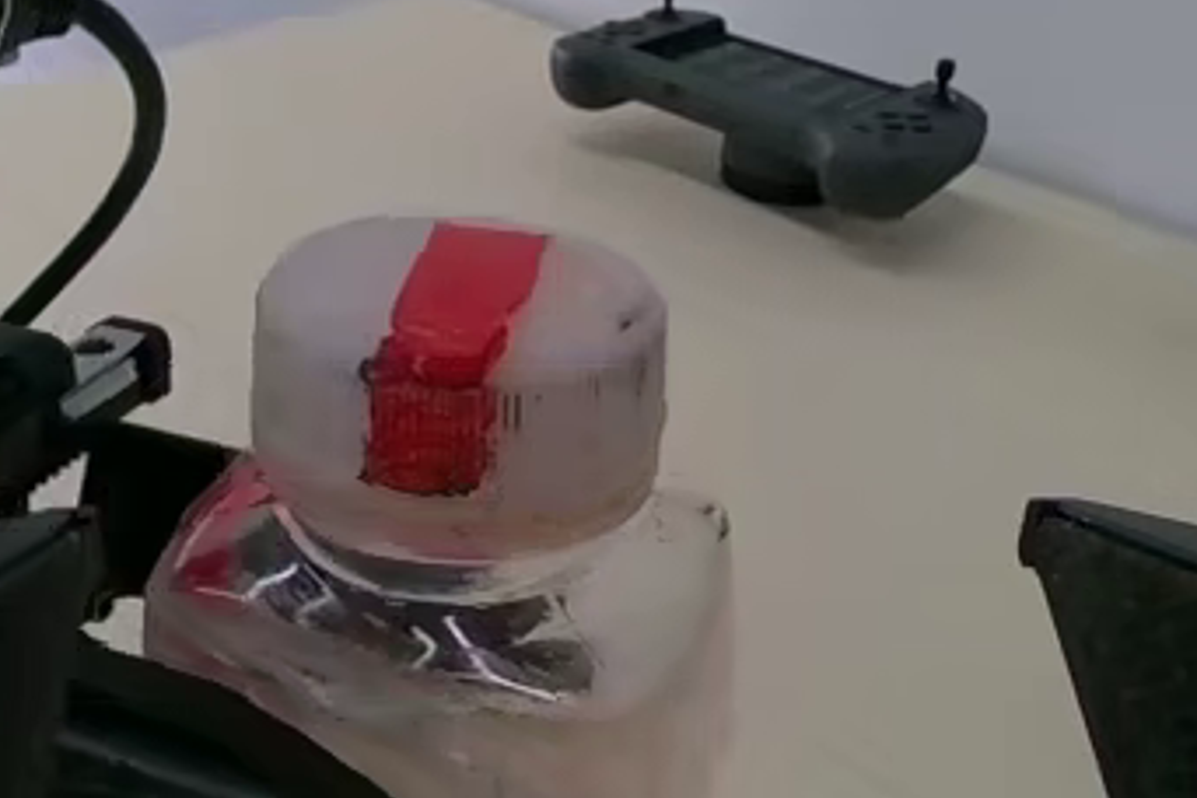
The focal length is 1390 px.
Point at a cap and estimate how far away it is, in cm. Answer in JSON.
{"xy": [456, 386], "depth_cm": 11.0}
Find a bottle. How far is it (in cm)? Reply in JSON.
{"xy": [439, 568], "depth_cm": 12.2}
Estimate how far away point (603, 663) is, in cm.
12.2
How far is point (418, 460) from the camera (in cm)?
11.4
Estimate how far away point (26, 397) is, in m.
0.173
